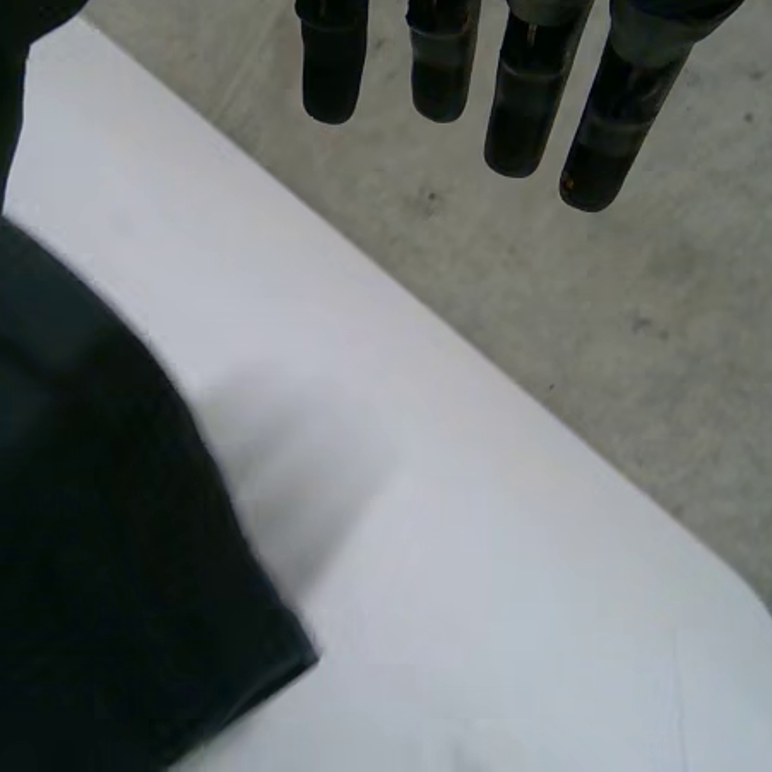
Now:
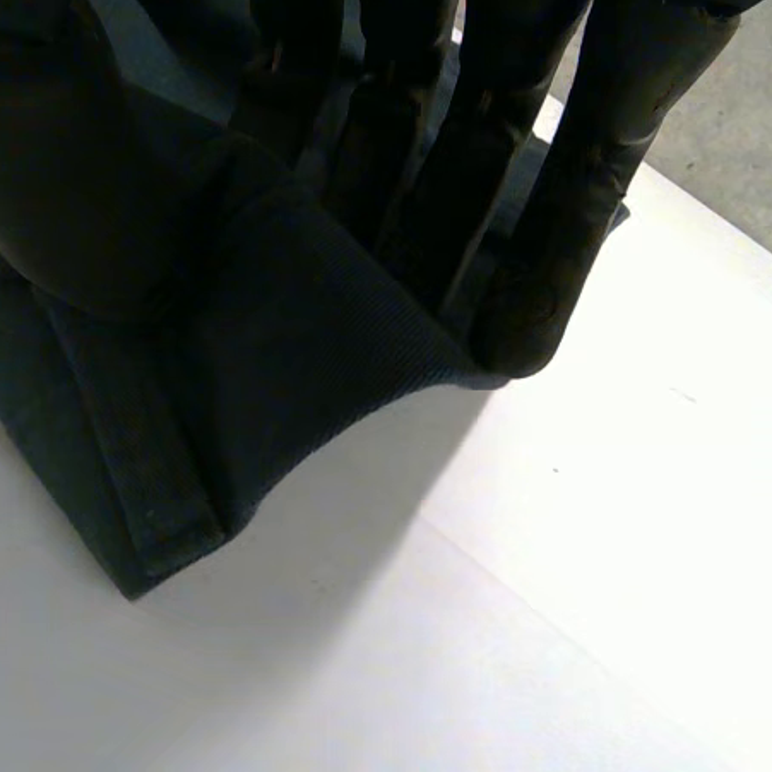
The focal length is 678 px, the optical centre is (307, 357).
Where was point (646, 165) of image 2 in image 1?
[510, 382]
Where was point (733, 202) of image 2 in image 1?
[592, 427]
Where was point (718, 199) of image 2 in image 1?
[578, 422]
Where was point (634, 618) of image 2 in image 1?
out of view
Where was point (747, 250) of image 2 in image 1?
[600, 485]
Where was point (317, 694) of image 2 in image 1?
out of view
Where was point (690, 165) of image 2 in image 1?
[552, 386]
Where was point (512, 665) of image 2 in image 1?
out of view
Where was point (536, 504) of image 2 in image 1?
out of view
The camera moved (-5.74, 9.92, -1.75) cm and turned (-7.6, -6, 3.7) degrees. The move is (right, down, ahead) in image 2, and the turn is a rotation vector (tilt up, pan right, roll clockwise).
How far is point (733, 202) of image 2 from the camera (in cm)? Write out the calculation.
Same point in image 1: (592, 427)
Lens distortion: small
Corrected for the turn = (592, 427) rotated by (7.6, 6, -3.7) degrees = (680, 316)
Disparity in y = 316 − 202 = 114 px
Pixels from centre = 316 − 357 = -41 px
Depth = (focal length × move down − pixels from centre × move ahead) ÷ disparity = (678 × 9.92 − (-41) × (-1.75)) ÷ 114 = (6725.76 − 71.75) ÷ 114 = 6654.01 ÷ 114 = 58.4 cm
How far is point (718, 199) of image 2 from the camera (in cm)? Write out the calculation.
Same point in image 1: (578, 422)
Lens distortion: small
Corrected for the turn = (578, 422) rotated by (7.6, 6, -3.7) degrees = (664, 312)
Disparity in y = 312 − 199 = 113 px
Pixels from centre = 312 − 357 = -45 px
Depth = (focal length × move down − pixels from centre × move ahead) ÷ disparity = (678 × 9.92 − (-45) × (-1.75)) ÷ 113 = (6725.76 − 78.75) ÷ 113 = 6647.01 ÷ 113 = 58.8 cm
